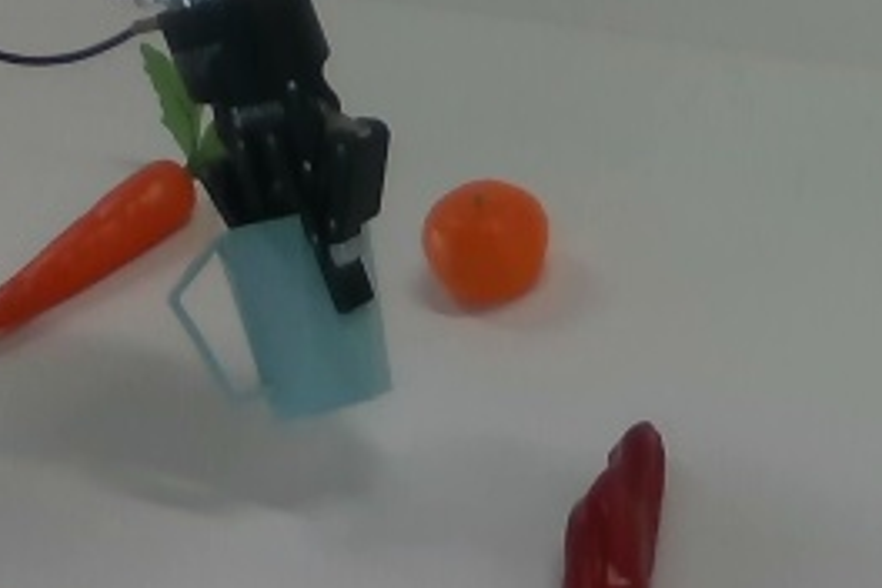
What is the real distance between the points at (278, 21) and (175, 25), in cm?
5.1
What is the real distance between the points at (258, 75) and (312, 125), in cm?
3.6
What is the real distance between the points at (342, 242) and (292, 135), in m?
0.062
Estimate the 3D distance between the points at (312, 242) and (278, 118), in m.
0.071
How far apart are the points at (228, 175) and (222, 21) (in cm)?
10.6
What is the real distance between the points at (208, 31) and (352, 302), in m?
0.160
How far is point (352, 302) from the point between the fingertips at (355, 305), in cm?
1.2
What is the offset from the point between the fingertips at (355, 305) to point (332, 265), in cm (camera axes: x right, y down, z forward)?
-0.9, -2.2, -1.8
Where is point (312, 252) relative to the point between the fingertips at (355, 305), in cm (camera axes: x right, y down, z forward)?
-2.0, -2.9, -1.3
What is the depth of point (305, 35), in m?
1.013
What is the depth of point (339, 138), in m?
0.998
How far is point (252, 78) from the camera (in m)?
0.997
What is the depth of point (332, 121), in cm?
100.8
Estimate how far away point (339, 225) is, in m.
1.022
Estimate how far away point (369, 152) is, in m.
1.007
